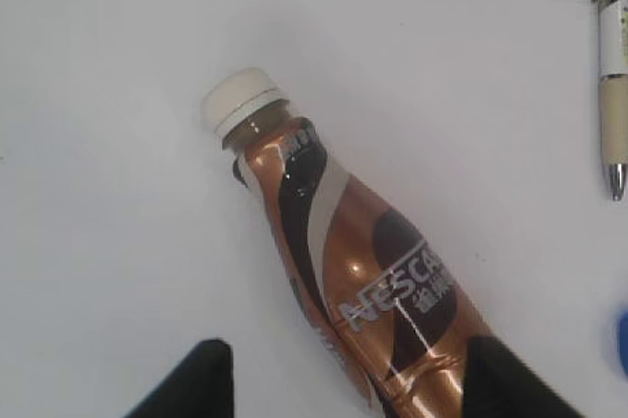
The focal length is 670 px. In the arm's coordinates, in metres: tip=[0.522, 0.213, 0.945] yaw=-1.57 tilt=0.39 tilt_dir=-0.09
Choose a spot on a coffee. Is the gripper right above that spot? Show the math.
Coffee: at (354, 307)
Going straight down, the gripper lands at: (329, 300)
Gap right in the picture ≈ 0.009 m
Gap up in the picture ≈ -0.002 m
Picture right, in the arm's axes = (cos(yaw), sin(yaw)) = (cos(-1.57), sin(-1.57)) = (0.001, -1.000)
Picture up, in the arm's axes = (-sin(yaw), cos(yaw)) = (1.000, 0.001)
Move = gap right × picture right + gap up × picture up = 0.009 × (0.001, -1.000) + (-0.002) × (1.000, 0.001) = (-0.002, -0.009) m
Target = tip + move = (0.522, 0.213) + (-0.002, -0.009) = (0.520, 0.204) m
Length of the move = √((-0.002)² + (-0.009)²) = 0.009 m
Lined up (within 0.02 m)? 0.009 < 0.02, so yes
